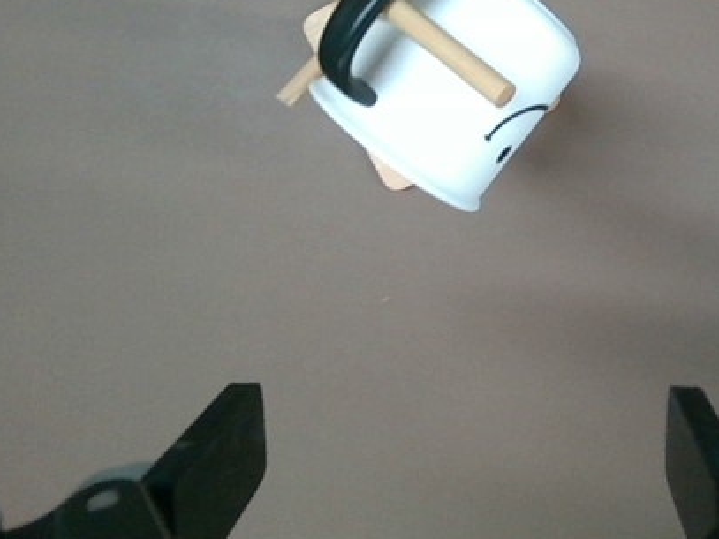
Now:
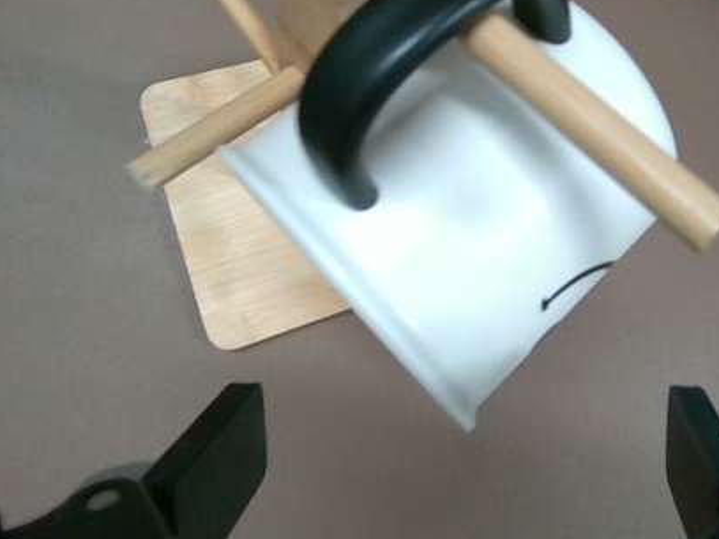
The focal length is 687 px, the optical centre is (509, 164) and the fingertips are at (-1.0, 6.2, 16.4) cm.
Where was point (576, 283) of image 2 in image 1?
[510, 122]
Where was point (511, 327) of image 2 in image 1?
[472, 154]
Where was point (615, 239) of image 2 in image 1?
[533, 92]
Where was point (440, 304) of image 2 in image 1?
[423, 148]
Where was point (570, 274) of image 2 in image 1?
[501, 118]
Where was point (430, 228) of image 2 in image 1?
[409, 108]
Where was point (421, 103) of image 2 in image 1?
[393, 39]
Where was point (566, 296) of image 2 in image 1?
[505, 130]
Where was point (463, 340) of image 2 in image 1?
[442, 164]
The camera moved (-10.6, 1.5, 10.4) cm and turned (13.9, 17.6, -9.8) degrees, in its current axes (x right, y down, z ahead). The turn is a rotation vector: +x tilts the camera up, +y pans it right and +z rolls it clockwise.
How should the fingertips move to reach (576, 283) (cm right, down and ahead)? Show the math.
In image 1: (510, 122)
Lens distortion: small
Corrected for the turn = (510, 122) rotated by (-13.9, -17.6, 9.8) degrees = (283, 274)
Parallax in x = 283 - 576 = -293 px
Pixels from centre = 283 - 509 = -226 px
Depth = (focal length * move right - pixels from centre * move ahead) / parallax = (687 * (-10.6) - (-226) * 10.4) / (-293) = (-7282.2 - (-2350.4)) / (-293) = -4931.8 / (-293) = 16.8 cm
Right of the camera = (x - centre x) * depth / focal length = (576 - 509) * 16.8 / 687 = 1.6 cm
Down from the camera = (y - centre y) * depth / focal length = (283 - 164) * 16.8 / 687 = 2.9 cm
From the fingertips = (right, down, depth) - fingertips = (1.6, 2.9, 16.8) - (-1.0, 6.2, 16.4) = (2.6, -3.3, 0.4) cm
Is that point where the fingertips would close? no
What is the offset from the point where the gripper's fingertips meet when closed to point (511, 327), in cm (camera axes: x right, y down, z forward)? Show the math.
In image 1: (472, 154)
Lens distortion: small
Corrected for the turn = (472, 154) rotated by (-13.9, -17.6, 9.8) degrees = (233, 303)
Parallax in x = 233 - 511 = -278 px
Pixels from centre = 233 - 509 = -276 px
Depth = (focal length * move right - pixels from centre * move ahead) / parallax = (687 * (-10.6) - (-276) * 10.4) / (-278) = (-7282.2 - (-2870.4)) / (-278) = -4411.8 / (-278) = 15.9 cm
Right of the camera = (x - centre x) * depth / focal length = (511 - 509) * 15.9 / 687 = 0.0 cm
Down from the camera = (y - centre y) * depth / focal length = (327 - 164) * 15.9 / 687 = 3.8 cm
From the fingertips = (right, down, depth) - fingertips = (0.0, 3.8, 15.9) - (-1.0, 6.2, 16.4) = (1.0, -2.4, -0.5) cm
Is that point where the fingertips would close? no
